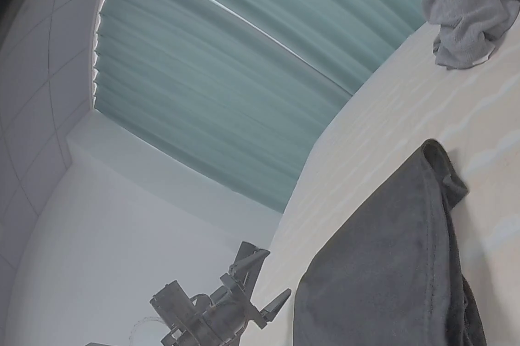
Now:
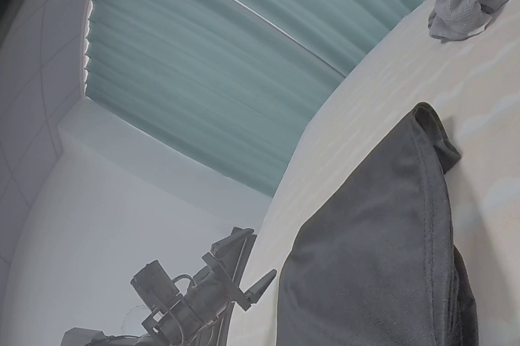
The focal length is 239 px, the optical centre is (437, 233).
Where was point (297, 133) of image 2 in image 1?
[305, 150]
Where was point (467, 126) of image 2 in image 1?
[474, 162]
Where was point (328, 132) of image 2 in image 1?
[337, 153]
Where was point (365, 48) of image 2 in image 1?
[370, 66]
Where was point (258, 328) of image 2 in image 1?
[272, 344]
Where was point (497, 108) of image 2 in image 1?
[502, 145]
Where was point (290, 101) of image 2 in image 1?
[298, 119]
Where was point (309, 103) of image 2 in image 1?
[316, 121]
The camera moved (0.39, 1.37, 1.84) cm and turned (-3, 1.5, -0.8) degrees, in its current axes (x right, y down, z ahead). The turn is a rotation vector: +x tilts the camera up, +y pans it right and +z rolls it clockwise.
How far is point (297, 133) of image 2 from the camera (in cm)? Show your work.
In image 1: (305, 150)
Lens distortion: too large to triangulate
Depth ≈ 168.4 cm
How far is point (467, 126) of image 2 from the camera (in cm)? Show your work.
In image 1: (474, 162)
Lens distortion: too large to triangulate
Depth ≈ 18.6 cm
